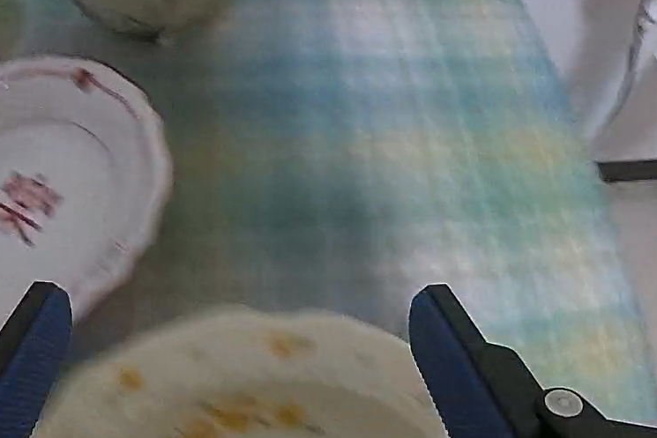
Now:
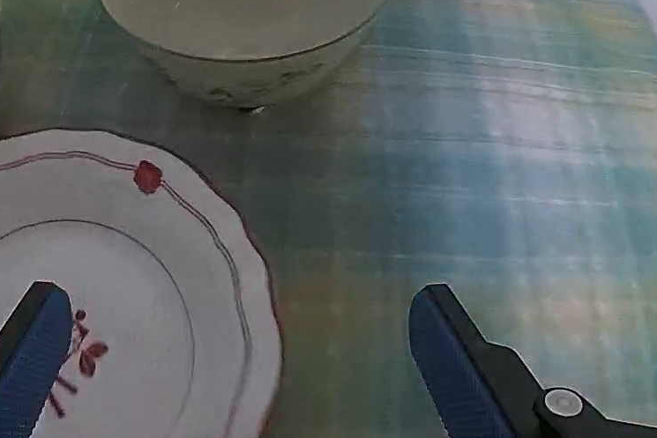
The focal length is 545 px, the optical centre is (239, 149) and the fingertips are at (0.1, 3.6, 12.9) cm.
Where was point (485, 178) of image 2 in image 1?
[334, 69]
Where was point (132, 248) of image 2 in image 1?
[75, 130]
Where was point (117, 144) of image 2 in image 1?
[63, 61]
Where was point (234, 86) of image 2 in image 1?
[136, 12]
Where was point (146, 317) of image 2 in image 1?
[85, 171]
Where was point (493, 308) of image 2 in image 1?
[336, 150]
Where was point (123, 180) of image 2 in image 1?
[68, 85]
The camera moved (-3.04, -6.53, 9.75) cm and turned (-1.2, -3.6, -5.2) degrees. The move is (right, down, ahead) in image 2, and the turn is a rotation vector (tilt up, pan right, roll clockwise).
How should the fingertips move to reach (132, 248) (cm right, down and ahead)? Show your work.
Match in image 1: (75, 130)
Lens distortion: small
Without the rotation = (75, 130) rotated by (1.2, 3.6, 5.2) degrees = (114, 106)
Disparity in y = 106 - 248 = -142 px
Pixels from centre = 106 - 149 = -43 px
Depth = (focal length * move down - pixels from centre * move ahead) / disparity = (545 * (-6.53) - (-43) * 9.75) / (-142) = (-3558.85 - (-419.25)) / (-142) = -3139.6 / (-142) = 22.1 cm
Right of the camera = (x - centre x) * depth / focal length = (132 - 239) * 22.1 / 545 = -4.3 cm
Down from the camera = (y - centre y) * depth / focal length = (248 - 149) * 22.1 / 545 = 4.0 cm
From the fingertips = (right, down, depth) - fingertips = (-4.3, 4.0, 22.1) - (0.1, 3.6, 12.9) = (-4.4, 0.4, 9.2) cm
Between the fingers? no
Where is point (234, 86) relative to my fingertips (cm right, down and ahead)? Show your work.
Match in image 1: (136, 12)
Lens distortion: too large to triangulate
Estimated depth: about 20.4 cm
Right of the camera = (x - centre x) * depth / focal length = (234 - 239) * 20.4 / 545 = -0.2 cm
Down from the camera = (y - centre y) * depth / focal length = (86 - 149) * 20.4 / 545 = -2.4 cm
From the fingertips = (right, down, depth) - fingertips = (-0.2, -2.4, 20.4) - (0.1, 3.6, 12.9) = (-0.3, -6.0, 7.5) cm
Between the fingers? no
